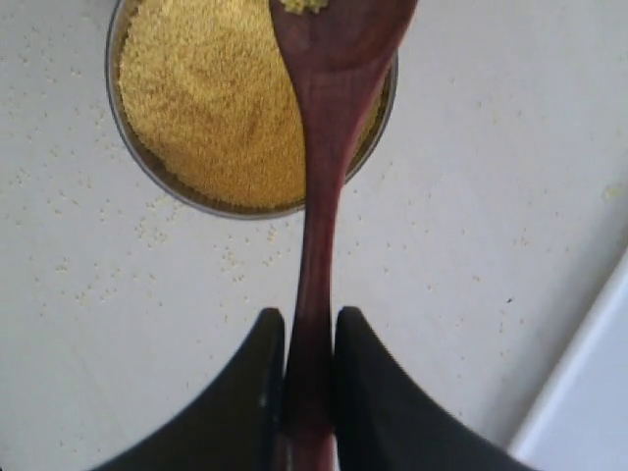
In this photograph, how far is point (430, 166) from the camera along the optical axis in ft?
0.978

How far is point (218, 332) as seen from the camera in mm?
313

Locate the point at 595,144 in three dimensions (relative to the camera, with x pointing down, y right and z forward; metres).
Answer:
(-0.042, 0.170, 0.293)

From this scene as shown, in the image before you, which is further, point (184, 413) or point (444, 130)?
point (444, 130)

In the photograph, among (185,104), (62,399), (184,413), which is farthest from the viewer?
(62,399)

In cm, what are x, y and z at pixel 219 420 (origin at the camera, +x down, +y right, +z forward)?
(3.0, -1.3, 7.0)

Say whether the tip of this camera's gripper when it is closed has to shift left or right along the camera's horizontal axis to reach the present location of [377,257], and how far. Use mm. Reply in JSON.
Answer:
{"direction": "right", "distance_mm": 42}

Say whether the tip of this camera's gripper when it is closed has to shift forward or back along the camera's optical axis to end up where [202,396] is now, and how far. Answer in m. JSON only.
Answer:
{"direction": "back", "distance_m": 0.042}

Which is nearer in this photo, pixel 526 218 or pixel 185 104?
pixel 185 104

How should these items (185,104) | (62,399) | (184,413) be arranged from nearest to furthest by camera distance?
(184,413)
(185,104)
(62,399)

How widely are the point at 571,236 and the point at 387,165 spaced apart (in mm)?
121

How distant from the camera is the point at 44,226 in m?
0.310

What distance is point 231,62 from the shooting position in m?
0.255

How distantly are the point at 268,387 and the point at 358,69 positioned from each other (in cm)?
7.0

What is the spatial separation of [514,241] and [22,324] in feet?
1.045

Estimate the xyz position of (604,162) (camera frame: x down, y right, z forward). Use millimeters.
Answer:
(-32, 176, 294)

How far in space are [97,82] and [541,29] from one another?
26.9 centimetres

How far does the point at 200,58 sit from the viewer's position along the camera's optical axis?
0.252 meters

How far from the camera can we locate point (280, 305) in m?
0.310

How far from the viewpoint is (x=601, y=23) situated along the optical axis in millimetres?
286

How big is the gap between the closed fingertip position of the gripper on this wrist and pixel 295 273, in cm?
18.8

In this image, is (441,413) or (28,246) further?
(28,246)

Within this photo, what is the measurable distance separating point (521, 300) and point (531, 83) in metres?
0.132

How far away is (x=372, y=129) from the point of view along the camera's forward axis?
24.3cm

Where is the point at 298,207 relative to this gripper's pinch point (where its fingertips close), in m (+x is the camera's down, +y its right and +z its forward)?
(-0.036, -0.006, 0.121)

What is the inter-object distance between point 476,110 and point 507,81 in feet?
0.079

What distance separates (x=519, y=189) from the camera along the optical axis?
29.7cm
